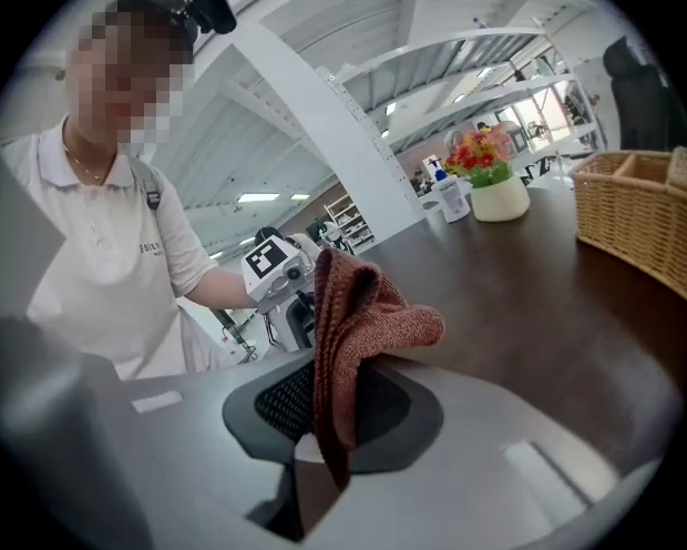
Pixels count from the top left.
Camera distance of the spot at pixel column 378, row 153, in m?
0.686 m
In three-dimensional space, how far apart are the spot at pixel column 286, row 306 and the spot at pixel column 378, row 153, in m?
0.819 m
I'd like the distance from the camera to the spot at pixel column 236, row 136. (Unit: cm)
180.4 cm
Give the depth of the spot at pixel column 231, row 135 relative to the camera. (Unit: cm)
171.1 cm
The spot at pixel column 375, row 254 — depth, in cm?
59.4 cm
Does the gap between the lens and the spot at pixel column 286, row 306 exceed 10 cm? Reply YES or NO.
YES
